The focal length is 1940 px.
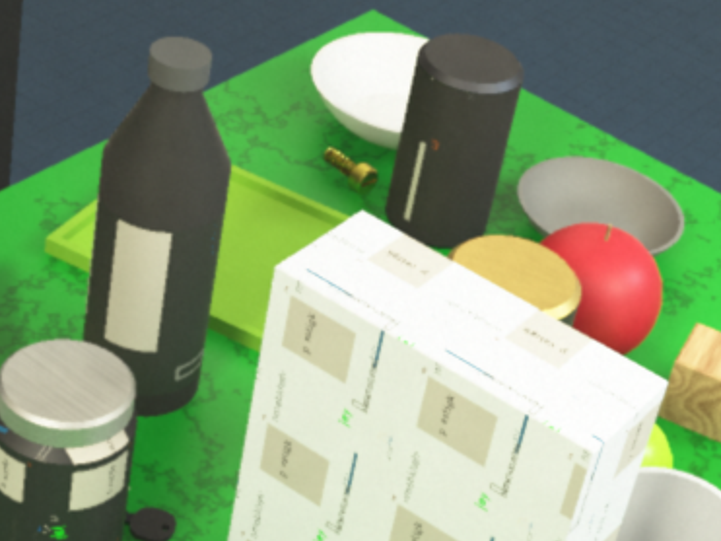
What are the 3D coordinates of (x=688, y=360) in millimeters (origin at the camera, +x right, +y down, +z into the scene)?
(186, 51, 1093)

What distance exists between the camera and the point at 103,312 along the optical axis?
1.01 meters

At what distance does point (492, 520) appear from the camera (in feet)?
2.64

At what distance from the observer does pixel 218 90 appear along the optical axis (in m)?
1.32

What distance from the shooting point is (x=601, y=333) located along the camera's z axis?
1.10 meters

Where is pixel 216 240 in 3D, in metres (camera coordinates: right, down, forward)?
(-0.074, -0.015, 1.002)

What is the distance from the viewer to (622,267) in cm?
110.4

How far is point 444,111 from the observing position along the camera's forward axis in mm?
1156

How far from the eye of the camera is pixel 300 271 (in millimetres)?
819

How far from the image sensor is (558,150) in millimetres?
1335

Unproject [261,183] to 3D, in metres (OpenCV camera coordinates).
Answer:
(-0.062, -0.054, 1.224)

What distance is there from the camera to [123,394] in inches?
34.09
